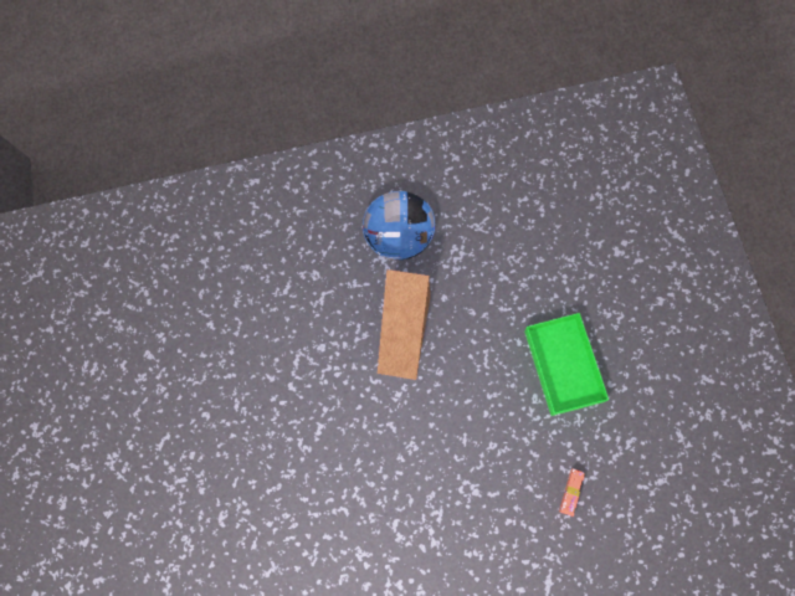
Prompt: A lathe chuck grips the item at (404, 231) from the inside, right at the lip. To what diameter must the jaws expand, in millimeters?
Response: 126mm.

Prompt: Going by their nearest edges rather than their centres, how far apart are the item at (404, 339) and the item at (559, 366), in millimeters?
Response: 169mm.

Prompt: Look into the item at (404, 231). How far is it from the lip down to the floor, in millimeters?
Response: 36mm.

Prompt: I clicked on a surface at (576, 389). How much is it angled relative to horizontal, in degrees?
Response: 0°.

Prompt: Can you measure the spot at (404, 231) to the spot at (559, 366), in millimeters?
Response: 362mm.

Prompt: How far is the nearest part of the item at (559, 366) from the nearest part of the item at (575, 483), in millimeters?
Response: 89mm.

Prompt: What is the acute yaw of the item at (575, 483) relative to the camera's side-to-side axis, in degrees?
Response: 70°.

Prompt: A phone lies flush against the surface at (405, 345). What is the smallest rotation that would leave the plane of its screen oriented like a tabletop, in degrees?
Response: 39°.

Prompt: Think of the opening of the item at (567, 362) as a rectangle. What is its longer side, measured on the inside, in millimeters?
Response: 146mm.

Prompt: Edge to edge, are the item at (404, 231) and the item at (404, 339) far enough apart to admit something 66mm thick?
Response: No.

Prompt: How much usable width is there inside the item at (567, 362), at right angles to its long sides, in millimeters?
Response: 88mm.

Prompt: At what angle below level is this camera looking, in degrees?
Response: 74°.

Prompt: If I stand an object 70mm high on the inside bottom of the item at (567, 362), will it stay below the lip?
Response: No.

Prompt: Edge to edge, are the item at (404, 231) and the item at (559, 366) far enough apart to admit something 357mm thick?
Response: No.

